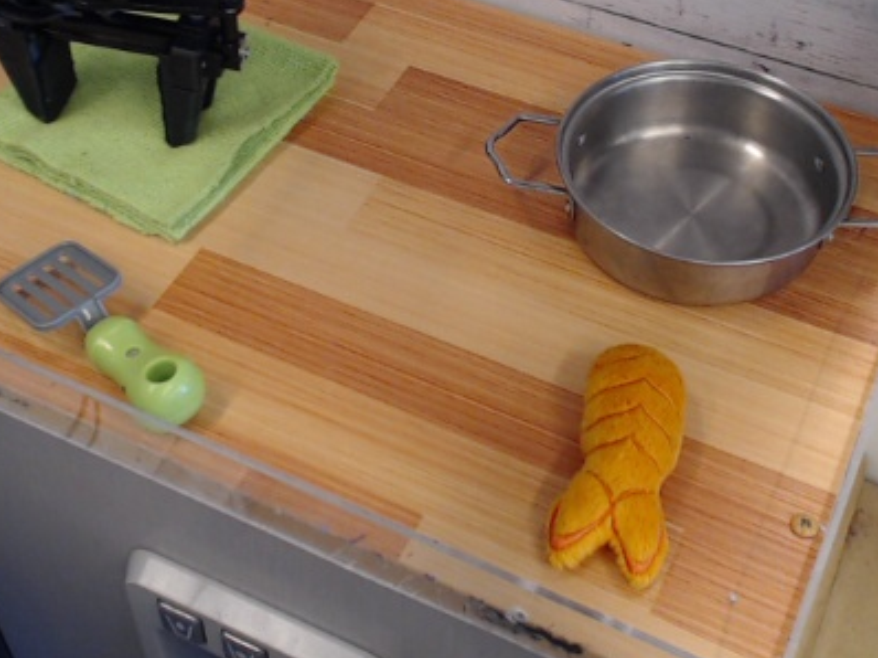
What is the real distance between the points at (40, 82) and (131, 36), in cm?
4.4
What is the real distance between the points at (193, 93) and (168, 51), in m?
0.017
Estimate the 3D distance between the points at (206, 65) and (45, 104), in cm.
7.1
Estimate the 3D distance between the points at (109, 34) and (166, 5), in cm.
3.2
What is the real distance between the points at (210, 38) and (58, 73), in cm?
7.2
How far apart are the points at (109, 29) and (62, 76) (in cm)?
4.7
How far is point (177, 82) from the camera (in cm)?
47.5
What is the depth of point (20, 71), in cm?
49.0
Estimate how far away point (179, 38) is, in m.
0.469
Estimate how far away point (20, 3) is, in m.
0.477
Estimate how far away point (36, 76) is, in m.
0.490
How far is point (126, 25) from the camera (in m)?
0.478
